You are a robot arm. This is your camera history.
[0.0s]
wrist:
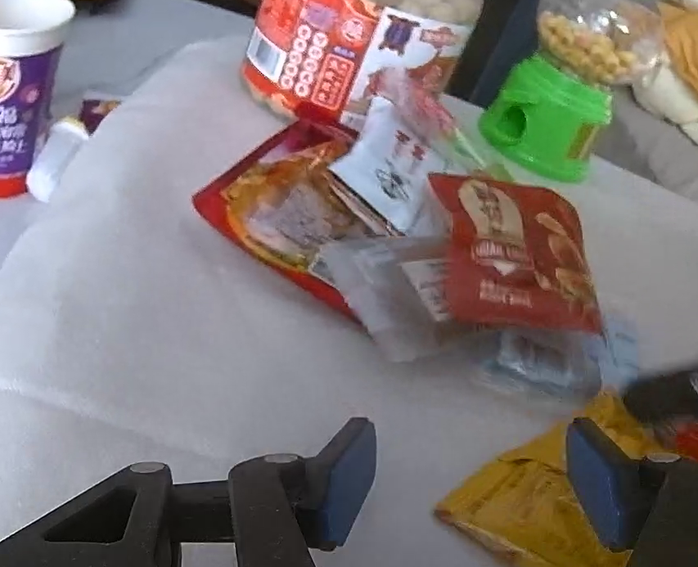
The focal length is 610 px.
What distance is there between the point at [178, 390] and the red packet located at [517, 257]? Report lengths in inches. 4.9 in
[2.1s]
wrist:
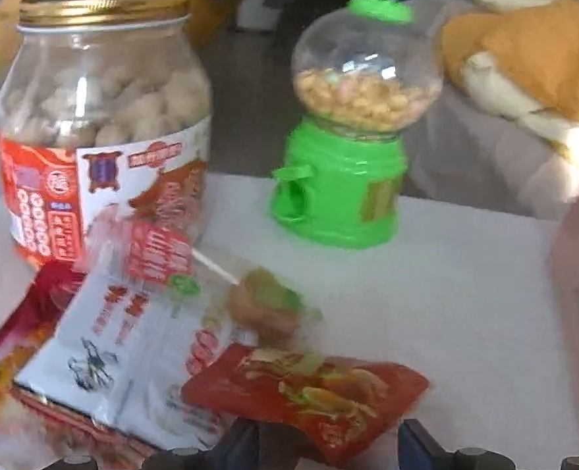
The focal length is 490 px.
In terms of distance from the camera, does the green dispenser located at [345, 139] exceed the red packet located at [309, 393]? yes
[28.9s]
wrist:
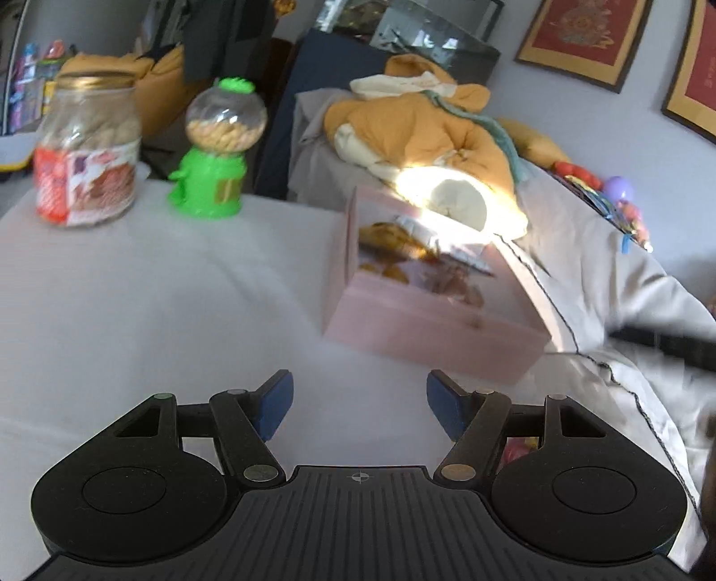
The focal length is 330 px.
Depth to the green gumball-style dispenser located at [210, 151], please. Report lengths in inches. 11.7 in
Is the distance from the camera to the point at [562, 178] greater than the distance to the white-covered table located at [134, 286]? yes
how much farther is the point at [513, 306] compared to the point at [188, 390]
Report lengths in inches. 6.4 in
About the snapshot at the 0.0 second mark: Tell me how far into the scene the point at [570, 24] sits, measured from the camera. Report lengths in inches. 13.2 in
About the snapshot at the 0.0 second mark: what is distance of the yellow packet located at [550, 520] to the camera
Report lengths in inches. 6.5 in
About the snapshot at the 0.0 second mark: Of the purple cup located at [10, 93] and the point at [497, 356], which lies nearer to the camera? the point at [497, 356]
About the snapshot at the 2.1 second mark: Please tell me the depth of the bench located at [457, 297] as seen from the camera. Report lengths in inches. 10.8 in
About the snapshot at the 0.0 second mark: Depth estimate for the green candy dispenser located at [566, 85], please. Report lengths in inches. 14.1 in
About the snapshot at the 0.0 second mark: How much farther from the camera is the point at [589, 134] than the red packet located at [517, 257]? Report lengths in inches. 6.1 in
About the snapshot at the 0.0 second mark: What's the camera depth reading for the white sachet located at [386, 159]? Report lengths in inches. 9.6 in
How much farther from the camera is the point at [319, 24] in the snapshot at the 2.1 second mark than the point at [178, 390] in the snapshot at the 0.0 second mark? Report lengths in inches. 3.6 in
